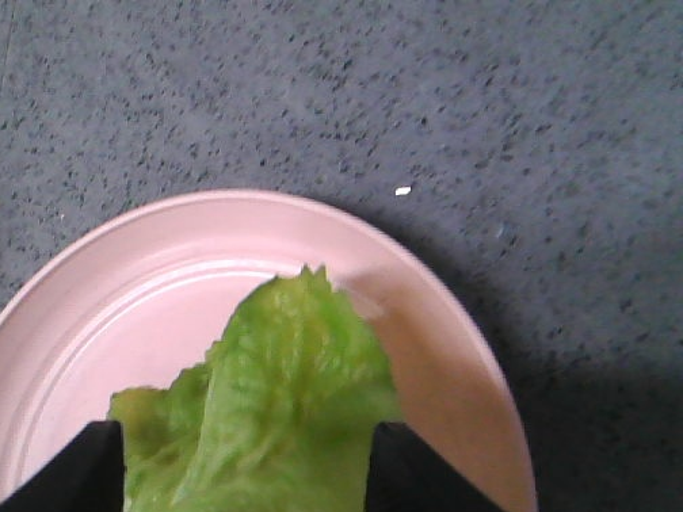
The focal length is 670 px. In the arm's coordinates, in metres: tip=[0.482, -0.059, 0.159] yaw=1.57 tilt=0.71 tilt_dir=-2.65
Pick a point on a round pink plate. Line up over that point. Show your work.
Round pink plate: at (130, 305)
Where the gripper would land: (306, 474)
Error right in the picture ≈ -0.080 m
Error up in the picture ≈ 0.058 m
Picture right, in the arm's axes = (cos(yaw), sin(yaw)) = (cos(1.57), sin(1.57)) = (0.001, 1.000)
Picture up, in the arm's axes = (-sin(yaw), cos(yaw)) = (-1.000, 0.001)
Move = error right × picture right + error up × picture up = -0.080 × (0.001, 1.000) + 0.058 × (-1.000, 0.001) = (-0.058, -0.080) m
Goal = tip + move = (0.482, -0.059) + (-0.058, -0.080) = (0.424, -0.139) m
Distance to move = √((-0.058)² + (-0.080)²) = 0.099 m
Lined up to begin with (within 0.02 m)? 0.099 ≥ 0.02, so no
